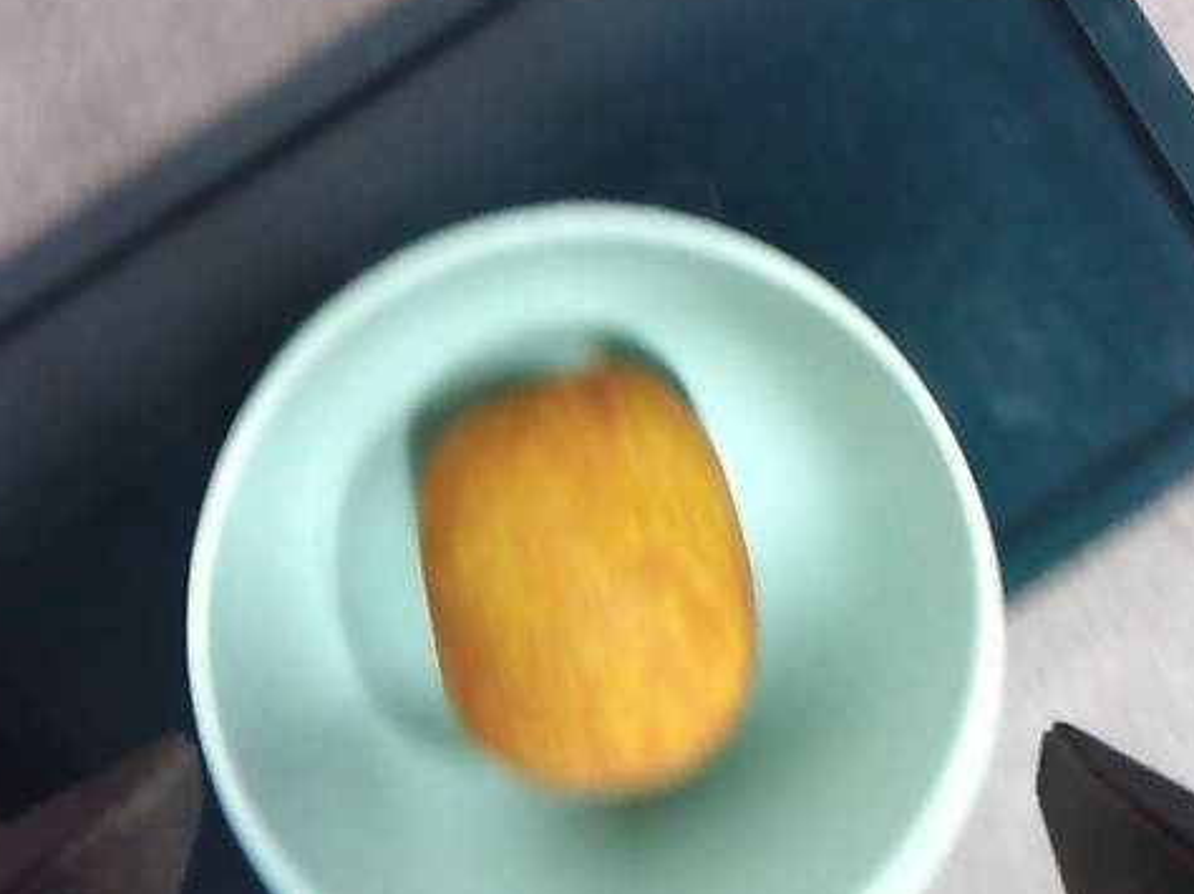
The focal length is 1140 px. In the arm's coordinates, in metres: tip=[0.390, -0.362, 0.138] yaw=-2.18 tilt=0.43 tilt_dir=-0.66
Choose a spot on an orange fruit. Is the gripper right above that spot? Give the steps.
Orange fruit: pixel (590, 580)
Where the gripper would land: (622, 697)
Offset right in the image: about -0.006 m
Offset up in the image: about 0.019 m
Image right, in the arm's axes = (cos(yaw), sin(yaw)) = (cos(-2.18), sin(-2.18)) = (-0.572, -0.820)
Image up, in the arm's axes = (-sin(yaw), cos(yaw)) = (0.820, -0.572)
Move = offset right * image right + offset up * image up = -0.006 * (-0.572, -0.820) + 0.019 * (0.820, -0.572) = (0.019, -0.006) m
Goal = tip + move = (0.390, -0.362) + (0.019, -0.006) = (0.409, -0.368) m
Distance to move = sqrt(0.019^2 + (-0.006)^2) = 0.01992 m
Lined up (within 0.02 m)? 0.01992 < 0.02, so yes
